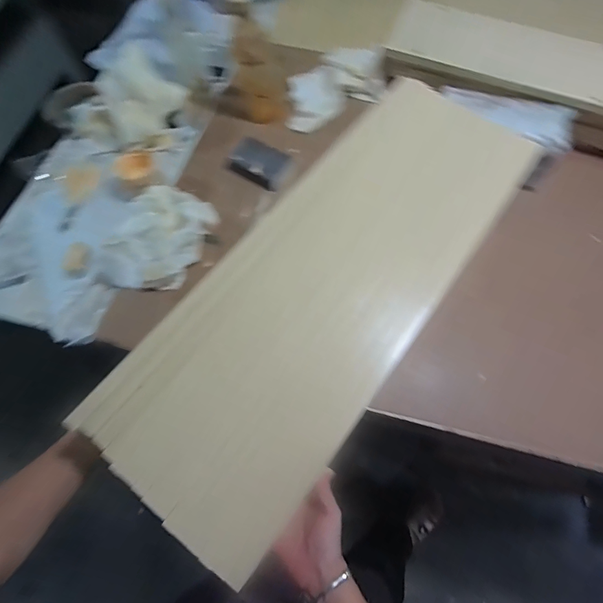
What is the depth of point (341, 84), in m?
0.729
